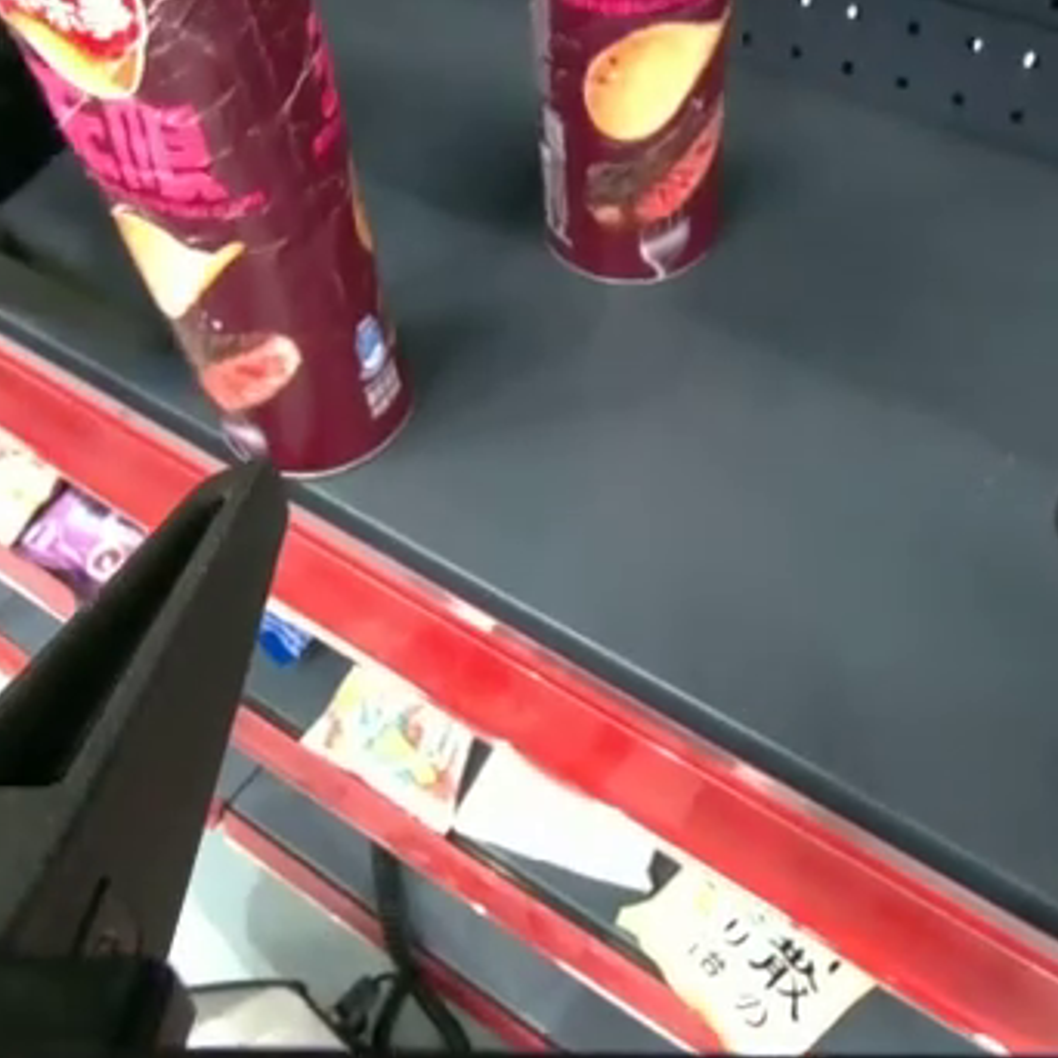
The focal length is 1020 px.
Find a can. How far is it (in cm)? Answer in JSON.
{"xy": [193, 94], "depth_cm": 21.8}
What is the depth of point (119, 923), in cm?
7.8
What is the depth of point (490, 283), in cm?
38.7
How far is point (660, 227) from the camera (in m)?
0.360
